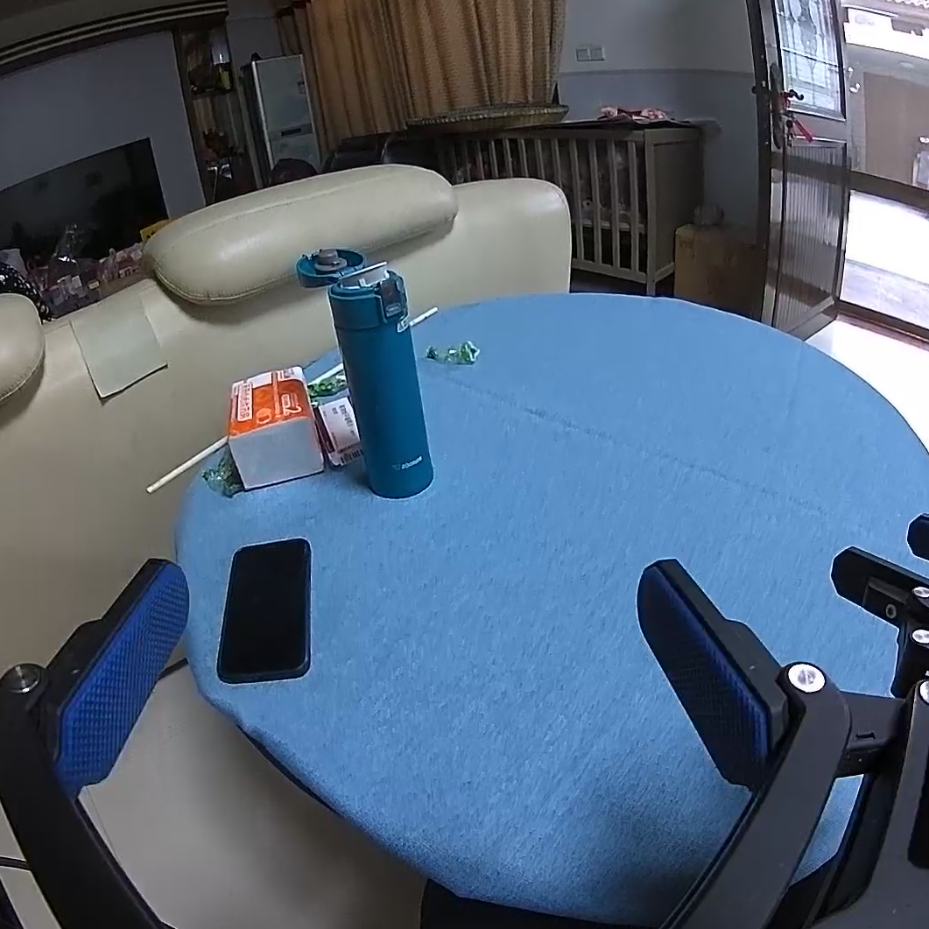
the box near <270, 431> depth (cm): 52
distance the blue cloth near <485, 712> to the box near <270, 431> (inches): 13
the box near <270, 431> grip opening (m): 0.09
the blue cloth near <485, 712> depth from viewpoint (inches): 12
